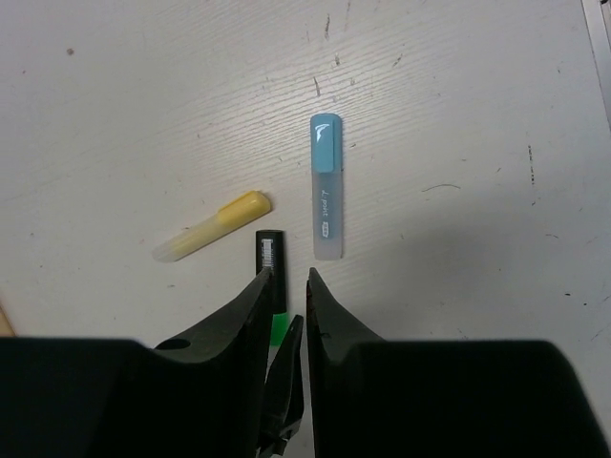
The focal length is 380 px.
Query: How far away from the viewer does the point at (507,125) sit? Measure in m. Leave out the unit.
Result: 0.274
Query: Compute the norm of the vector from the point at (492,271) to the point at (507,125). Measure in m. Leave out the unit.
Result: 0.113
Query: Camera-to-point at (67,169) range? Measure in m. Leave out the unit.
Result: 0.361
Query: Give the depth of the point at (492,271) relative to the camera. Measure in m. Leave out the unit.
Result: 0.299
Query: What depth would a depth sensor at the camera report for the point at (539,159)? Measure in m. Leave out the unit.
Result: 0.275
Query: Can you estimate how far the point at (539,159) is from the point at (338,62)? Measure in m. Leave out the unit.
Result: 0.168
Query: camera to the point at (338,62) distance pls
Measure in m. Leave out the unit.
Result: 0.290
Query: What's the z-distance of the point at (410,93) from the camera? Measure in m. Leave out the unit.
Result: 0.283
